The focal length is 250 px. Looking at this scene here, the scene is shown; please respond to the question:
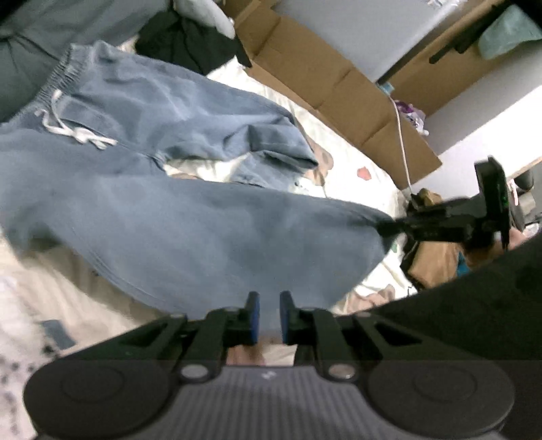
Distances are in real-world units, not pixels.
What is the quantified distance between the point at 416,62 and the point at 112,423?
103.0 cm

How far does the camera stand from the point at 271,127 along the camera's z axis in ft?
1.434

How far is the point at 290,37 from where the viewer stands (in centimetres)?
54.5

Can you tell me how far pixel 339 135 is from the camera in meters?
0.680

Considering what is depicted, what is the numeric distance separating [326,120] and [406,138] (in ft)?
0.803

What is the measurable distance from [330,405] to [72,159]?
42.7cm

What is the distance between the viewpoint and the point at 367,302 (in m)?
0.458

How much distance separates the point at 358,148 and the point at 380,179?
123 millimetres

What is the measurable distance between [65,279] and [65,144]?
8.45 inches

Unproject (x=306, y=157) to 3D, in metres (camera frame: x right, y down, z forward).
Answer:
(0.060, -0.141, 0.414)

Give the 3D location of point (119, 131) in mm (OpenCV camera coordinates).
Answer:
(-254, -180, 336)

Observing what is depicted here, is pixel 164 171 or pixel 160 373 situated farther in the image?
pixel 164 171

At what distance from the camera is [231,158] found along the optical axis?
433 millimetres

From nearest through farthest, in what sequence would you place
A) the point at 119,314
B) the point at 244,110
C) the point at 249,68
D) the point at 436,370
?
the point at 436,370, the point at 119,314, the point at 244,110, the point at 249,68

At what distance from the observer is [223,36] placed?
1.436 feet

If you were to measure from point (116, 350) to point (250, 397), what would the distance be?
45 mm

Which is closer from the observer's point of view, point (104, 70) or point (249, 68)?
point (104, 70)

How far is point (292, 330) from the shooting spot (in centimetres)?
9.6

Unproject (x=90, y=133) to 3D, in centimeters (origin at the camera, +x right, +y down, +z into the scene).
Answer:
(-29.4, -17.3, 30.2)

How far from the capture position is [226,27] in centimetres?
44.8

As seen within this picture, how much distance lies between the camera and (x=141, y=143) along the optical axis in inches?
13.60

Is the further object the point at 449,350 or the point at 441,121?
the point at 441,121

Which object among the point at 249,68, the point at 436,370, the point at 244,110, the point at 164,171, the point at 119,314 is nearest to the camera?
the point at 436,370
